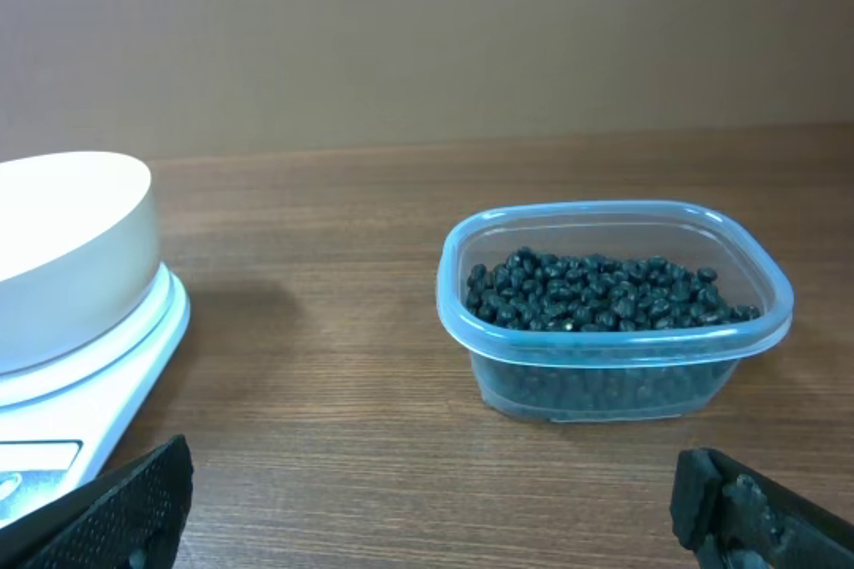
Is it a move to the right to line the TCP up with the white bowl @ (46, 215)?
no

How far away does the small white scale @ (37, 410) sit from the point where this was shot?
267 mm

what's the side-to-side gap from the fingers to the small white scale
213 mm left

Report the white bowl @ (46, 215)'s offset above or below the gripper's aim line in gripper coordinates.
30 mm down

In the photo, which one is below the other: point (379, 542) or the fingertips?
point (379, 542)

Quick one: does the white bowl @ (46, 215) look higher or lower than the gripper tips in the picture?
higher

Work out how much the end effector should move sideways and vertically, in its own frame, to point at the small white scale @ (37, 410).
213 mm left, then 100 mm down

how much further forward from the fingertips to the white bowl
259 mm

